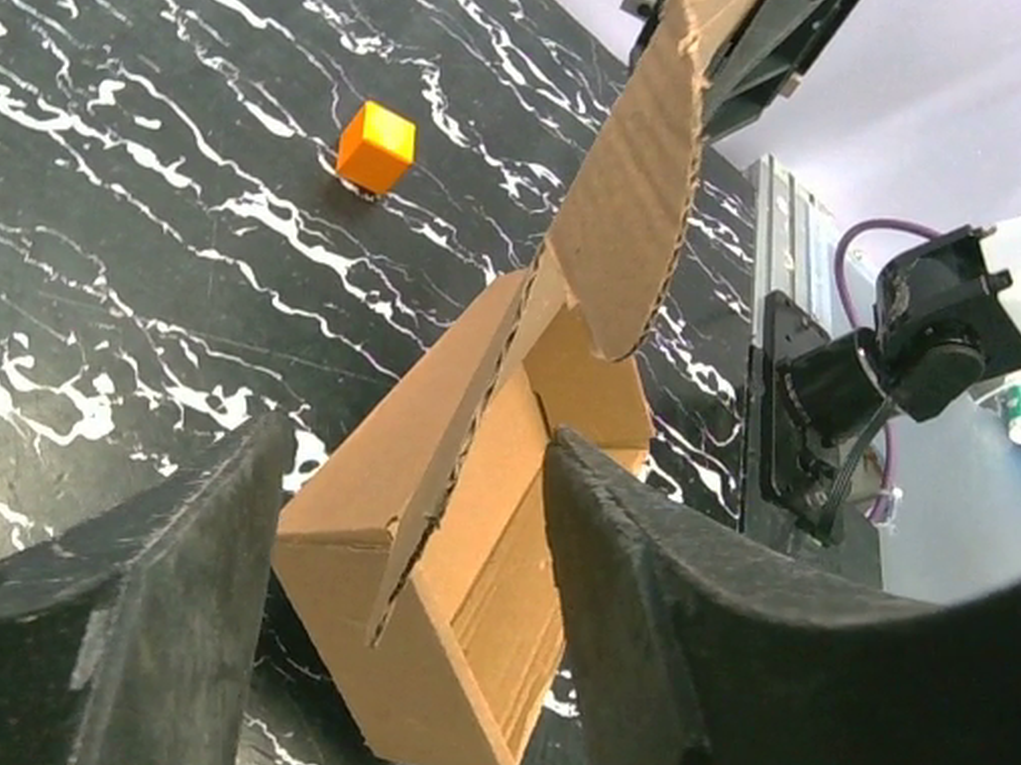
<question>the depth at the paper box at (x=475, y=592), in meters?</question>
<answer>I'd estimate 0.304 m.</answer>
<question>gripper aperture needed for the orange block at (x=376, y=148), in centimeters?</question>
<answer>Maybe 3.8 cm.</answer>
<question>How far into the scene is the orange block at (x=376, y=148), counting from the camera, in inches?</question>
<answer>15.0 in, roughly.</answer>
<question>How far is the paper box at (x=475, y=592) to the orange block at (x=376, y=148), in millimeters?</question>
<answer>Best guess: 209 mm.</answer>
